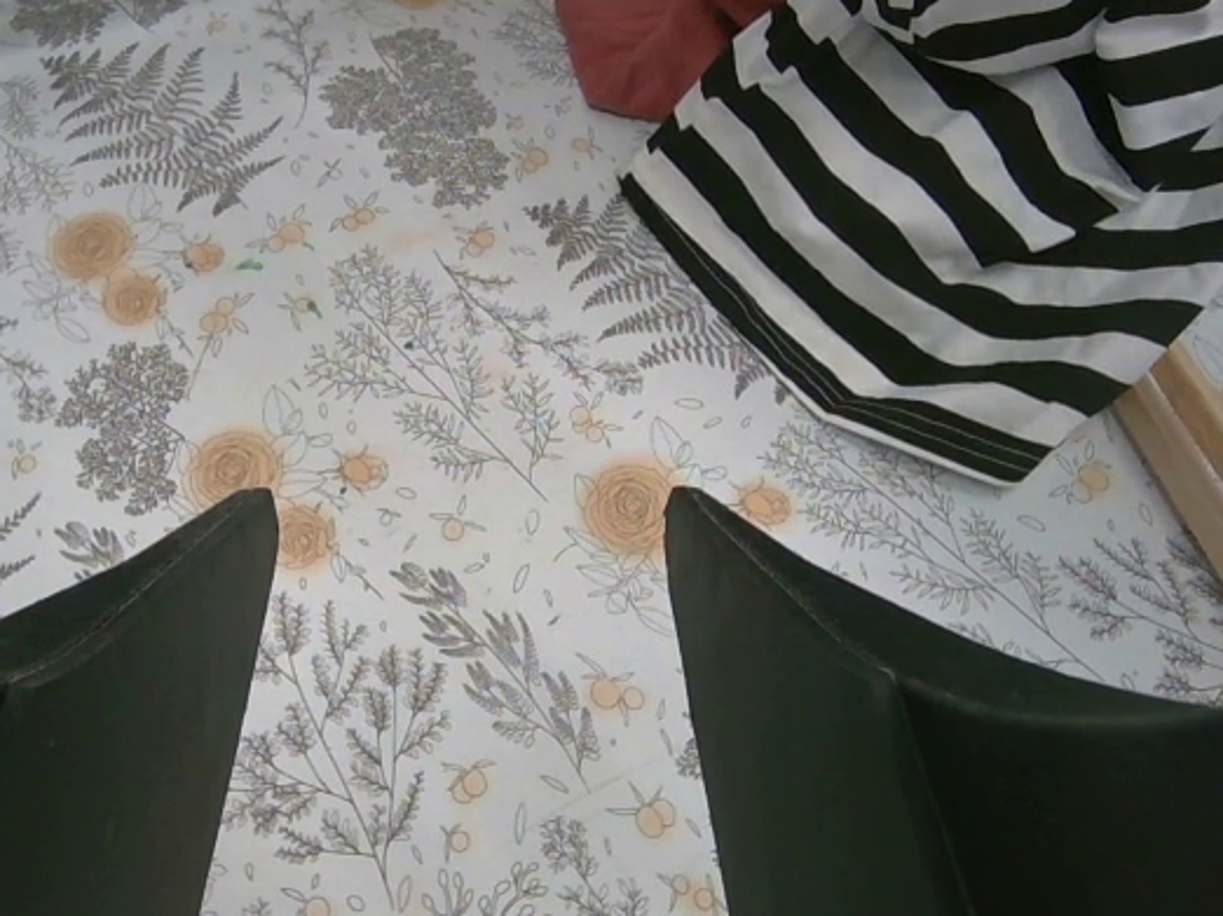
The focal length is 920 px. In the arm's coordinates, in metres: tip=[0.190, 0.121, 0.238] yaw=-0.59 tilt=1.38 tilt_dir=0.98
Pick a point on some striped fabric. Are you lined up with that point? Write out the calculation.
Striped fabric: at (940, 181)
Spot straight below the gripper: (472, 732)
Gap right in the picture ≈ 0.203 m
Gap up in the picture ≈ 0.218 m
Picture right, in the arm's axes = (cos(yaw), sin(yaw)) = (cos(-0.59), sin(-0.59)) = (0.831, -0.556)
Picture up, in the arm's axes = (-sin(yaw), cos(yaw)) = (0.556, 0.831)
Move = gap right · picture right + gap up · picture up = 0.203 · (0.831, -0.556) + 0.218 · (0.556, 0.831) = (0.290, 0.068) m
Target = tip + move = (0.190, 0.121) + (0.290, 0.068) = (0.480, 0.189) m
Length of the move = √(0.290² + 0.068²) = 0.298 m
Lined up (within 0.02 m)? 0.298 ≥ 0.02, so no
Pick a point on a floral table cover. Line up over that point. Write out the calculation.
Floral table cover: at (244, 207)
Spot straight below the gripper: (472, 732)
Gap right in the picture ≈ -0.116 m
Gap up in the picture ≈ 0.250 m
Picture right, in the arm's axes = (cos(yaw), sin(yaw)) = (cos(-0.59), sin(-0.59)) = (0.831, -0.556)
Picture up, in the arm's axes = (-sin(yaw), cos(yaw)) = (0.556, 0.831)
Move = gap right · picture right + gap up · picture up = -0.116 · (0.831, -0.556) + 0.250 · (0.556, 0.831) = (0.043, 0.272) m
Target = tip + move = (0.190, 0.121) + (0.043, 0.272) = (0.233, 0.393) m
Length of the move = √(0.043² + 0.272²) = 0.275 m
Already lined up (within 0.02 m)? 0.275 ≥ 0.02, so no
